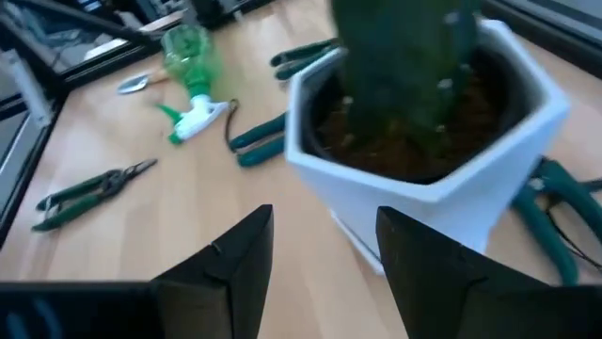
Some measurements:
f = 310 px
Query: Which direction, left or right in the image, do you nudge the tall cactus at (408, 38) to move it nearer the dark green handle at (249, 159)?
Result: left
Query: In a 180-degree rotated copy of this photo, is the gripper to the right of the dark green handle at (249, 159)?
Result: no
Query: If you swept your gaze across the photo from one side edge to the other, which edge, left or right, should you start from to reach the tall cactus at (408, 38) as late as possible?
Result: left
